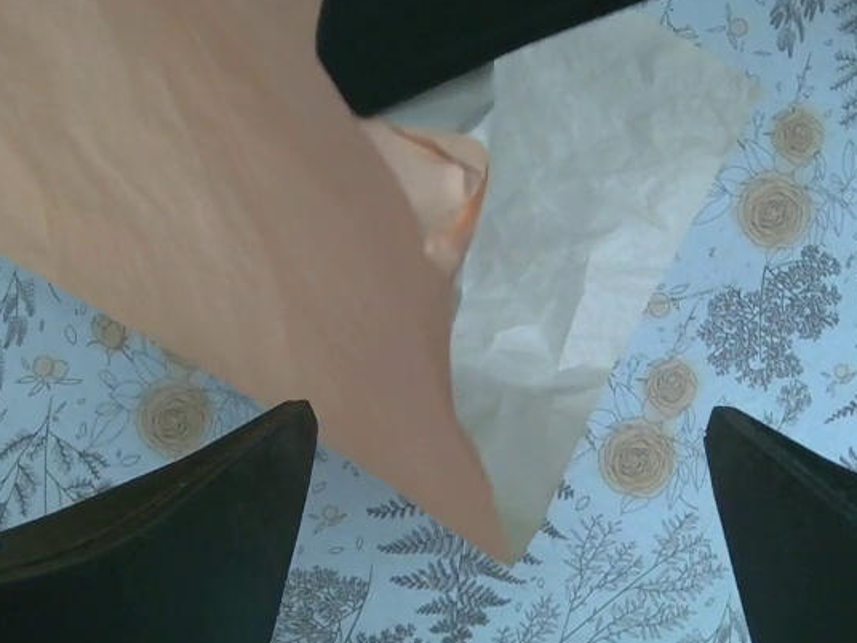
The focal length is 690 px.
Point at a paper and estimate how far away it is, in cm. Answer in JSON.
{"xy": [621, 112], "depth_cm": 35.6}
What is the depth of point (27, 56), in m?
0.328
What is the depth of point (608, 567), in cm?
35.4
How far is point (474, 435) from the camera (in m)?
0.352
